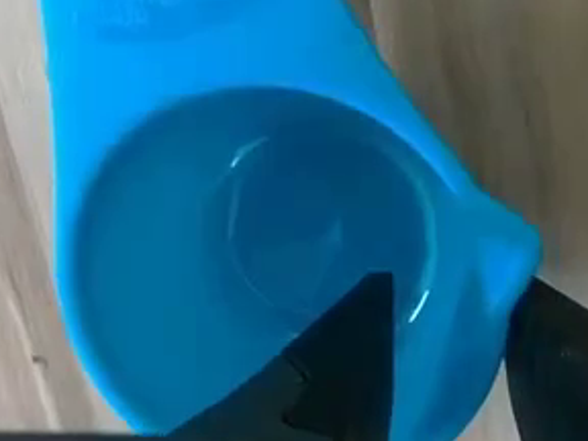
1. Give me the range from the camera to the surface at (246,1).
9.0 cm
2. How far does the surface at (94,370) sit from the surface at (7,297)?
5.5 cm
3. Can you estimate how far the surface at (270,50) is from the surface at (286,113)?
2.7 cm
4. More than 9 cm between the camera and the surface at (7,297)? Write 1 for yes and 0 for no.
1
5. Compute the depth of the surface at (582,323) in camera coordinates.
8.1 cm
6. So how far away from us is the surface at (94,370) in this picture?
11.3 cm
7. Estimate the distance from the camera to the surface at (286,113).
11.6 cm
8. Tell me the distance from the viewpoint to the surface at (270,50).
9.0 cm
